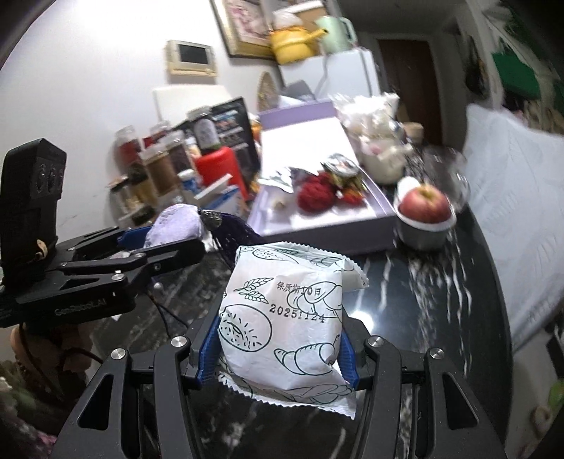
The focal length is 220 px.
From where the picture was taken, the spot at pixel (99, 279) is about 0.080 metres away.
The spot at pixel (322, 325) is at a depth of 0.081 metres.
Ranking the spot at pixel (295, 339) and the spot at pixel (95, 222) by depth, the farther comes out as the spot at pixel (95, 222).
Seen from the camera, the spot at pixel (113, 212) lies at a depth of 0.444 metres.
